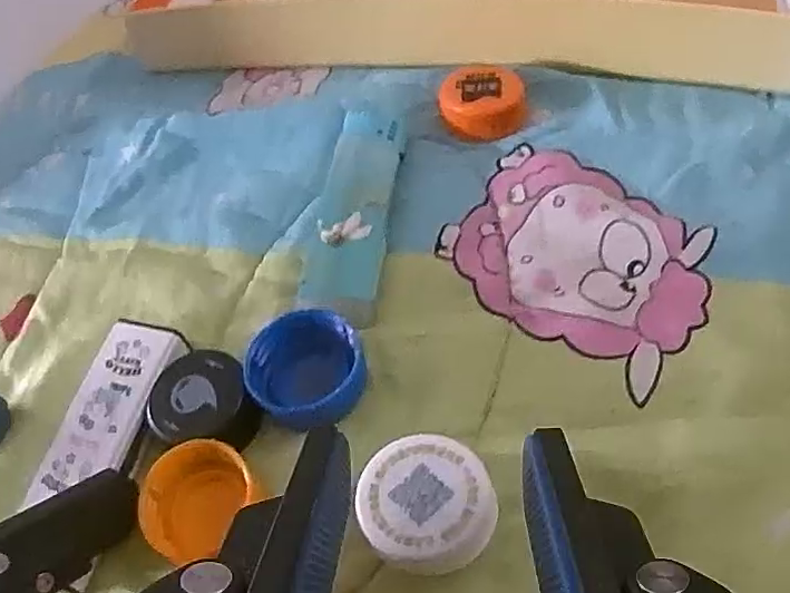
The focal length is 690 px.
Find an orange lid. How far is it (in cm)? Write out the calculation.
Pixel: (481, 100)
Endpoints: (438, 103), (526, 103)
Apparent span = 526 - 438 = 88 px
True span ≈ 3.0 cm
Distance from the camera = focal length × true span / apparent span = 690 × 3.0 / 88 = 23.5 cm
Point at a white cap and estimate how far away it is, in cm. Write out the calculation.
Pixel: (426, 498)
Endpoints: (362, 530), (489, 479)
Apparent span = √((489 - 362)² + (530 - 479)²) = 137 px
True span ≈ 2.9 cm
Distance from the camera = focal length × true span / apparent span = 690 × 2.9 / 137 = 14.6 cm
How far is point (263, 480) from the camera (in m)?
0.16
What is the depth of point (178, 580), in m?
0.07
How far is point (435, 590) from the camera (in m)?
0.14
